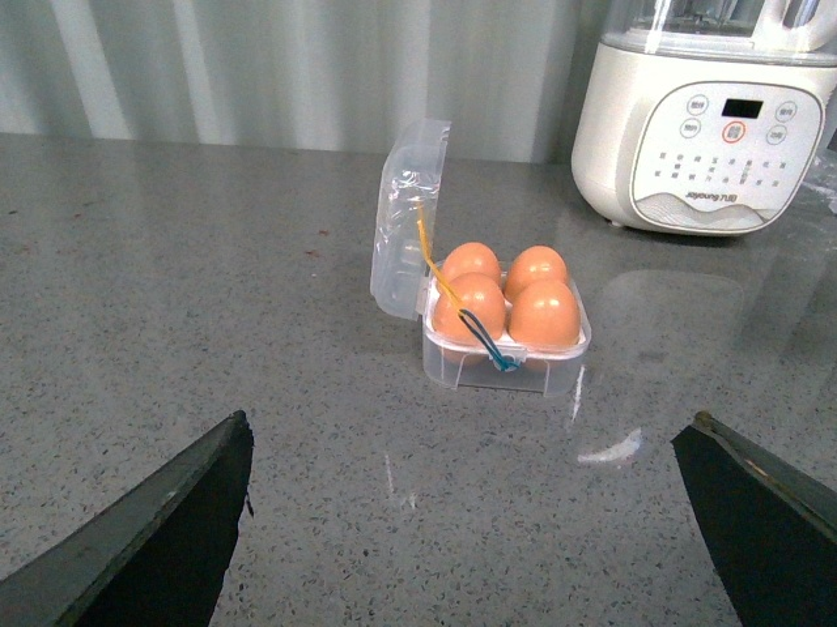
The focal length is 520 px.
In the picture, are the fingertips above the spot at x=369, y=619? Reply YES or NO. YES
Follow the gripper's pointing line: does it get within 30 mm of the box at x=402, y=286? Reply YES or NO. NO
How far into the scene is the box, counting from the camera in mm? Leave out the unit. 287
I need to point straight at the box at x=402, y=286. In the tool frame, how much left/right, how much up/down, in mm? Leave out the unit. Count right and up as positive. [-17, -58]
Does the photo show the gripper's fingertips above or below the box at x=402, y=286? below
